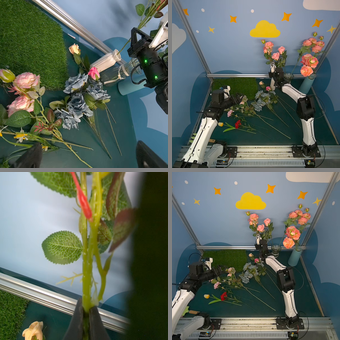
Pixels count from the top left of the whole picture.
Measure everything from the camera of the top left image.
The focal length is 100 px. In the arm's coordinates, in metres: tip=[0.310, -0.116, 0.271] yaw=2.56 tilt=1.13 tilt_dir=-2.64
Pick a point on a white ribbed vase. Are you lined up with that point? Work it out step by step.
White ribbed vase: at (104, 62)
Spot straight below the gripper: (25, 140)
Error right in the picture ≈ 0.230 m
Error up in the picture ≈ 0.290 m
Picture right, in the arm's axes = (cos(yaw), sin(yaw)) = (cos(2.56), sin(2.56)) = (-0.836, 0.549)
Picture up, in the arm's axes = (-sin(yaw), cos(yaw)) = (-0.549, -0.836)
Move = error right · picture right + error up · picture up = 0.230 · (-0.836, 0.549) + 0.290 · (-0.549, -0.836) = (-0.351, -0.116) m
Goal = tip + move = (0.310, -0.116) + (-0.351, -0.116) = (-0.041, -0.232) m
Length of the move = √((-0.351)² + (-0.116)²) = 0.370 m
Lined up (within 0.02 m)? 0.370 ≥ 0.02, so no
